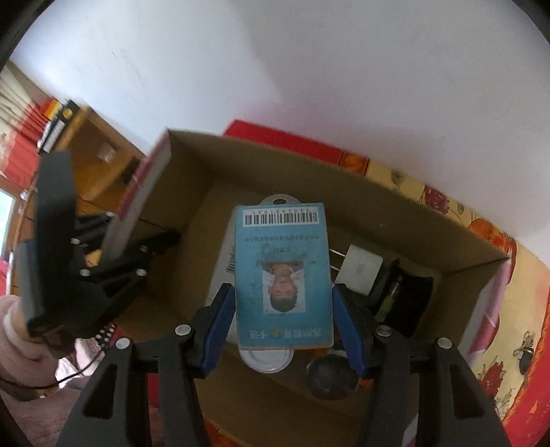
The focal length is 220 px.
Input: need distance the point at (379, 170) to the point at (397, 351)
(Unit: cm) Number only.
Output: 19.5
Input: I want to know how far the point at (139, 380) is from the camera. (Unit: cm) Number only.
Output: 4.9
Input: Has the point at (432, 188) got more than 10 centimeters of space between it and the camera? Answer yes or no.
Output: yes
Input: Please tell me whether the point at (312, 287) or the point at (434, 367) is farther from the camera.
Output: point at (312, 287)
